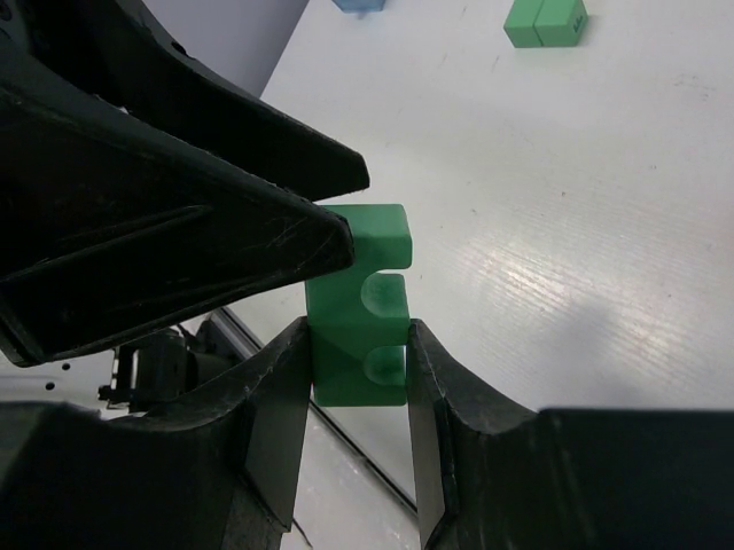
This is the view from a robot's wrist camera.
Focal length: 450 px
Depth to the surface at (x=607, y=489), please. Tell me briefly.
The camera sees the surface at (x=607, y=489) at a depth of 3.0 cm.
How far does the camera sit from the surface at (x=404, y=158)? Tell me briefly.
In this image, the depth of the surface at (x=404, y=158) is roughly 47.5 cm.
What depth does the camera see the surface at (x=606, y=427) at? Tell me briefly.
From where the picture was taken, the surface at (x=606, y=427) is about 3.3 cm away.
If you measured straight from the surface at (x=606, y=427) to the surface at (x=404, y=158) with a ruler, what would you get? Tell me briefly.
A string stretched from the surface at (x=606, y=427) to the surface at (x=404, y=158) would measure 46.1 cm.
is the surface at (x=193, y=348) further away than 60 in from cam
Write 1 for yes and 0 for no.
0
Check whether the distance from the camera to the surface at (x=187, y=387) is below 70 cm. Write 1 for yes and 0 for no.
1
